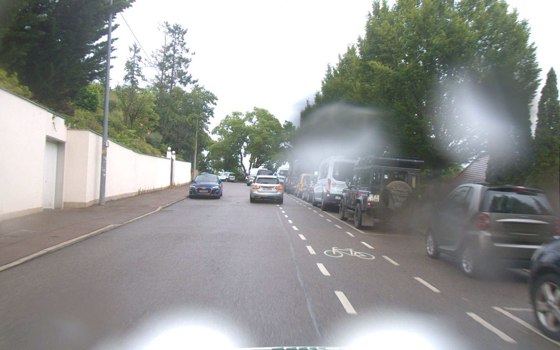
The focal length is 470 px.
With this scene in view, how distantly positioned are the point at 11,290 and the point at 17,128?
7.94m

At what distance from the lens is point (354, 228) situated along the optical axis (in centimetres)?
1465

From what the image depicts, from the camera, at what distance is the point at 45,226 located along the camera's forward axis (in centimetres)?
1200

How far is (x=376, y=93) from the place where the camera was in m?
15.8

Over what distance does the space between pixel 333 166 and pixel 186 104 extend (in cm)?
3664

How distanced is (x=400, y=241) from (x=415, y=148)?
4.78m

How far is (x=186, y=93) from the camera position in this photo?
54641 mm

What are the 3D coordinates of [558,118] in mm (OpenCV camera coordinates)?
(9240, -1723, 15915)

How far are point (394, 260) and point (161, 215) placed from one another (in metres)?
10.1

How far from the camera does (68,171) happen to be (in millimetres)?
18229

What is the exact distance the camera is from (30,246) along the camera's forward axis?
30.2ft

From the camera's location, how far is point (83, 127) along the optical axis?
63.9 feet

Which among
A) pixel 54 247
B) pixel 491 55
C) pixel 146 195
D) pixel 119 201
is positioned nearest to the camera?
pixel 54 247

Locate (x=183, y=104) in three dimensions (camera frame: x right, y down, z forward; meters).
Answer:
(-12.18, -7.74, 56.69)

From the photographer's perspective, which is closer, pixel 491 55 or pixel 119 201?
pixel 491 55

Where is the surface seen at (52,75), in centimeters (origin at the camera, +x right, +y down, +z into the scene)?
(-860, -342, 1744)

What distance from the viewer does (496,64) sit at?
16.6 m

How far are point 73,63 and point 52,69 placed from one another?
2442 millimetres

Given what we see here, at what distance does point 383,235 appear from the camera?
13196 mm

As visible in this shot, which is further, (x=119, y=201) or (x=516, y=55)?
(x=119, y=201)

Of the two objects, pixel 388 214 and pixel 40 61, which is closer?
pixel 388 214

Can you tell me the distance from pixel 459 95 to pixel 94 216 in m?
12.0

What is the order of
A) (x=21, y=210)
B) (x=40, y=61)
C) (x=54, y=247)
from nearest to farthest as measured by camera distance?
(x=54, y=247), (x=21, y=210), (x=40, y=61)
